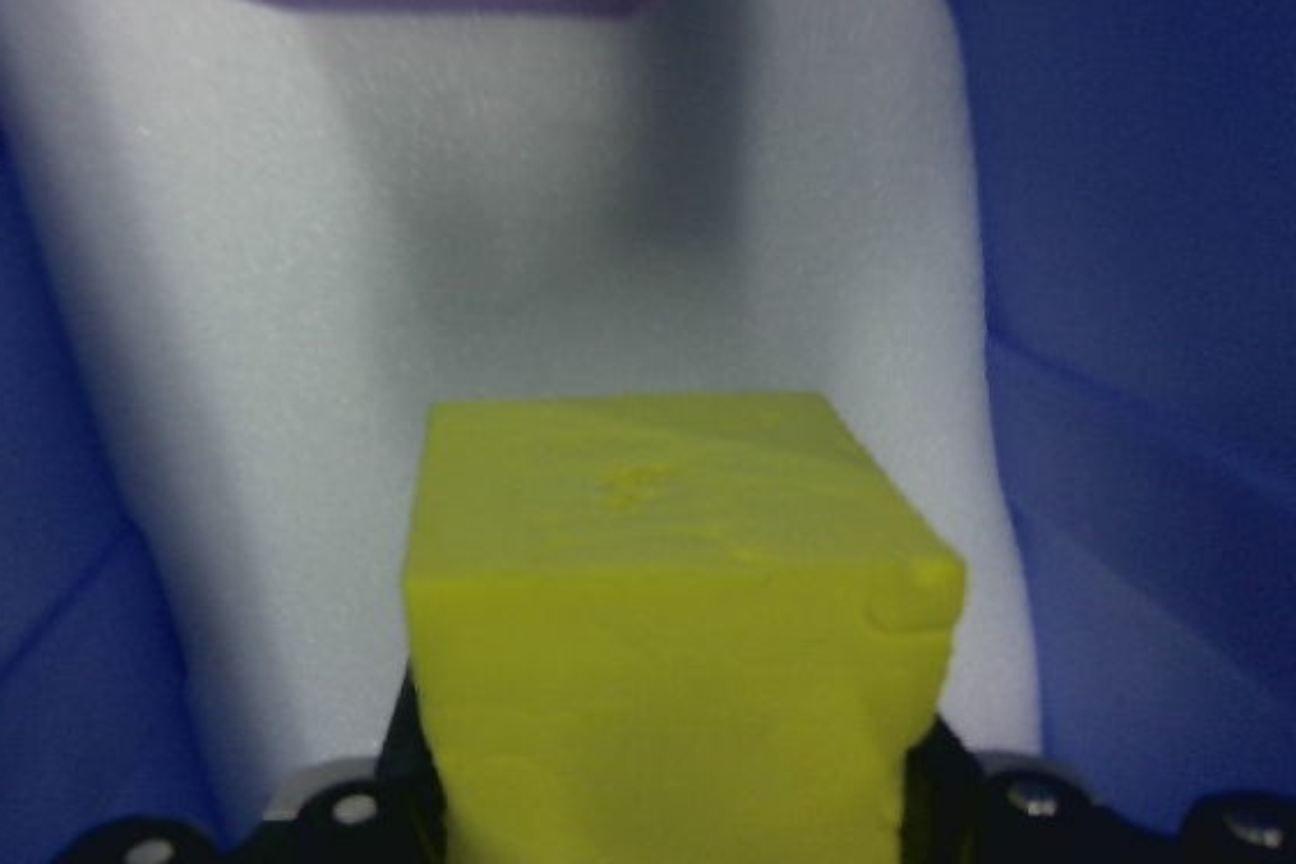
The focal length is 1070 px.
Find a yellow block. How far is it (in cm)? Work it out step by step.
Position in the image: (683, 609)
Endpoints: (411, 628), (951, 628)
Span in pixels = 951 − 411 = 540 px
Physical span ≈ 5.6 cm
Depth = focal length × physical span ÷ span in pixels = 1070 × 5.6 ÷ 540 = 11.1 cm
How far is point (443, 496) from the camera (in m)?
0.126
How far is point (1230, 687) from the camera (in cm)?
15.5
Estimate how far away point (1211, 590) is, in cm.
15.4
